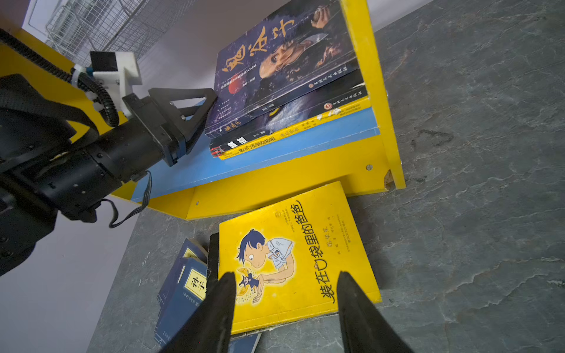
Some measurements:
I'd like to know the distance between the spot at pixel [449, 257] and the grey bench at [458, 214]. Use inches. Roughly is fine. Leave out the unit.
2
Compute the norm of the vector from the spot at pixel [332, 56] to the spot at pixel [265, 339]. Use inches. Roughly is fine. Leave out the unit.
14
Find the distance between the spot at pixel [296, 331] and the yellow cartoon-covered paperback at [294, 260]. Use inches. Roughly is fine. Leave out the unit.
4
Need depth of the grey bench at [458, 214] from the camera. Use inches. Roughly is fine. Leave out the unit.
9
Find the depth of the yellow cartoon-covered paperback at [294, 260]. Use inches. Roughly is fine. Leave out the unit.
10
